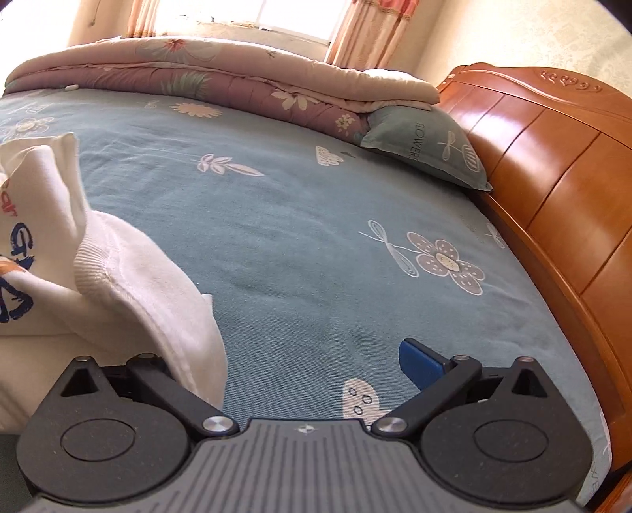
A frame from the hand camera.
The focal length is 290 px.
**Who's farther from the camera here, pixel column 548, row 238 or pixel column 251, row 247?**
pixel column 548, row 238

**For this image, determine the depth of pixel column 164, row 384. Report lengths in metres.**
0.070 meters

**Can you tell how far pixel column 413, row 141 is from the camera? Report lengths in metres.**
0.744 meters

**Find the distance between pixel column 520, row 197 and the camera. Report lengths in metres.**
0.655 meters

